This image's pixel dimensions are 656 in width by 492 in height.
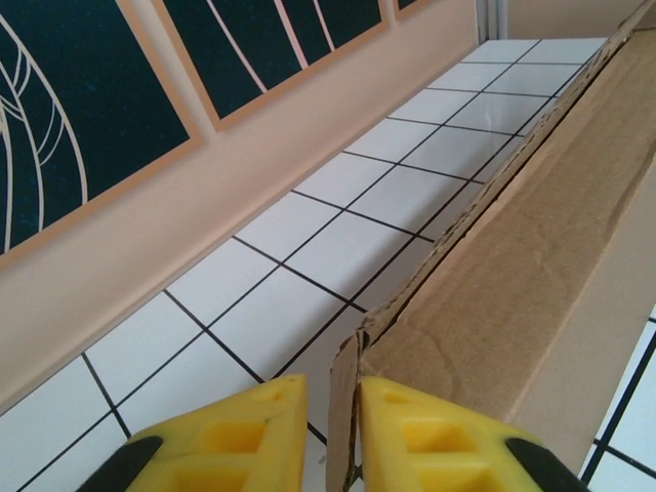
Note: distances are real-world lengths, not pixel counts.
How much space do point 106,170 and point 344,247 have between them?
25.7cm

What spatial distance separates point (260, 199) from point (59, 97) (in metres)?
0.245

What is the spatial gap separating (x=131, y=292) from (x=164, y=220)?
90mm

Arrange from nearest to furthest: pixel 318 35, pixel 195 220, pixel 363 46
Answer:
pixel 195 220 → pixel 318 35 → pixel 363 46

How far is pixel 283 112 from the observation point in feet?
1.748

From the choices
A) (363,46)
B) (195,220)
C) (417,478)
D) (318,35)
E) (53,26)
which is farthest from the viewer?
(363,46)

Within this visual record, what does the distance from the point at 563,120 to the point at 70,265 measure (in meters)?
0.445

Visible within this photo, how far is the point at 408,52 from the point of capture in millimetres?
658

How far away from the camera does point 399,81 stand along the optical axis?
663mm

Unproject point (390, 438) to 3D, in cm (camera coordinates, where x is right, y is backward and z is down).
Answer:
(1.0, -6.5, 3.1)

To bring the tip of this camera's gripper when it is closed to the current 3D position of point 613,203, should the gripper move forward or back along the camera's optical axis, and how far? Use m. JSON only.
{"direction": "forward", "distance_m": 0.058}

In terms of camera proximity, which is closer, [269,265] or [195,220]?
[269,265]

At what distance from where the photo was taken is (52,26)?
349mm

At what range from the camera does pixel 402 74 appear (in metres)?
0.663

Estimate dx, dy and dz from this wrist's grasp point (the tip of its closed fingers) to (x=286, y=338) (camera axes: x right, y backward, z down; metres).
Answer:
(-0.036, -0.257, 0.044)

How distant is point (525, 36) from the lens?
0.744 metres

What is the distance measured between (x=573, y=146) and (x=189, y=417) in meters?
0.187

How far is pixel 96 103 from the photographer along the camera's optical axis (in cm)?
38.9

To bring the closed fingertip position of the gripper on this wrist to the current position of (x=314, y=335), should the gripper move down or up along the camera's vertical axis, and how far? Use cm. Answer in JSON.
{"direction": "down", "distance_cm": 4.0}

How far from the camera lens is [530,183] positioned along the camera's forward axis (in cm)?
16.9

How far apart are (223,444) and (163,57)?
441 millimetres

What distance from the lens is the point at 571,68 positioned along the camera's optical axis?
1.846ft

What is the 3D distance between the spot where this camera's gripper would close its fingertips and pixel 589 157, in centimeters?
15.3

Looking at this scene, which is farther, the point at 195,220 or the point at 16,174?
the point at 195,220

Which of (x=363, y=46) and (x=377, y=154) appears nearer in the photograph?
(x=377, y=154)

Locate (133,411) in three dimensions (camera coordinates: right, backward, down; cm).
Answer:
(-16.2, -33.8, 13.7)

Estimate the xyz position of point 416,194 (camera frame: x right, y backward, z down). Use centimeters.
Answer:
(10.0, -44.9, -6.0)
